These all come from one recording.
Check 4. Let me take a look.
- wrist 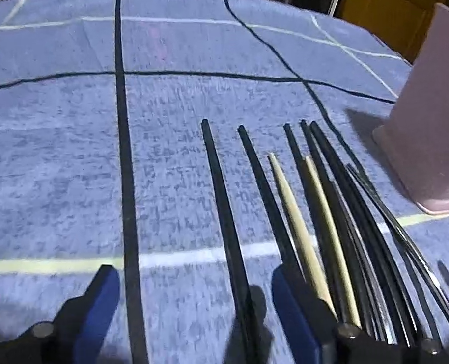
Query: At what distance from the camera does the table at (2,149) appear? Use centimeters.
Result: The distance between the camera and the table at (2,149) comes out to 14.8 centimetres.
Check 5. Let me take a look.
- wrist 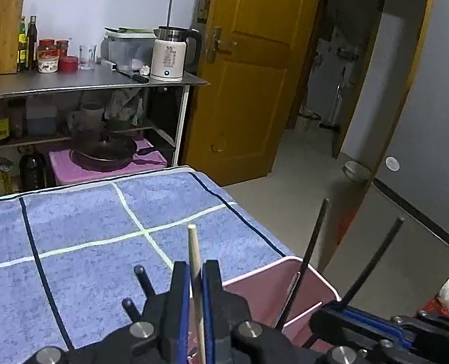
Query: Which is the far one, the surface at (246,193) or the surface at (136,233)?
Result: Of the surface at (246,193) and the surface at (136,233), the more distant from the viewpoint is the surface at (246,193).
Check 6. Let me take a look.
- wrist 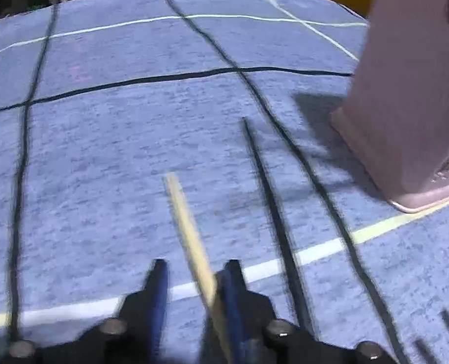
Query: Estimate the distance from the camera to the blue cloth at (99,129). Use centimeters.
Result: In this image, the depth of the blue cloth at (99,129) is roughly 17.7 centimetres.
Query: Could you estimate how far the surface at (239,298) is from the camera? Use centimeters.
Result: The depth of the surface at (239,298) is 9.5 centimetres.
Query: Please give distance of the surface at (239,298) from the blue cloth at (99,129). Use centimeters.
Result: Between the surface at (239,298) and the blue cloth at (99,129), the distance is 13.7 centimetres.
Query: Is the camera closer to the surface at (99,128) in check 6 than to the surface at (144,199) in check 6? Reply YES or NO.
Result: NO
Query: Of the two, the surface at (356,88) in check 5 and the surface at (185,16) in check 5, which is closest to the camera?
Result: Comparing the surface at (356,88) in check 5 and the surface at (185,16) in check 5, the smaller distance from the camera belongs to the surface at (185,16) in check 5.
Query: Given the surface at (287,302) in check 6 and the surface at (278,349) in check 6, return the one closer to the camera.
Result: From the camera's viewpoint, the closer of the surface at (287,302) in check 6 and the surface at (278,349) in check 6 is the surface at (278,349) in check 6.
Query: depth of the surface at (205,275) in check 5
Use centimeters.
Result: The distance between the lens and the surface at (205,275) in check 5 is 10.7 centimetres.
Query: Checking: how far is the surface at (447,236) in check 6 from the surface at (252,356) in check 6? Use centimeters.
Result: Measured in 3D, the distance from the surface at (447,236) in check 6 to the surface at (252,356) in check 6 is 16.1 centimetres.
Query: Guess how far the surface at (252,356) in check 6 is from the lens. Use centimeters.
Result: The z-distance from the camera to the surface at (252,356) in check 6 is 7.1 centimetres.
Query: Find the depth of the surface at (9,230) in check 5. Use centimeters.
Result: The surface at (9,230) in check 5 appears at a camera distance of 36.1 centimetres.
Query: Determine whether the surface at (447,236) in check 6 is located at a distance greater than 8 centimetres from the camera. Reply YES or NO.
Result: YES
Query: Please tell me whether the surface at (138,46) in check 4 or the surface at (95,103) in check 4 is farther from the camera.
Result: Given the surface at (138,46) in check 4 and the surface at (95,103) in check 4, the farther one from the lens is the surface at (138,46) in check 4.
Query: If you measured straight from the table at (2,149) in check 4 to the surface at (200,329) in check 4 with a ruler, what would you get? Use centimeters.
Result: Taking depth into account, the table at (2,149) in check 4 and the surface at (200,329) in check 4 are 15.4 centimetres apart.
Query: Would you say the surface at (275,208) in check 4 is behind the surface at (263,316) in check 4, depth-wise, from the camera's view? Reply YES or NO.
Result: YES
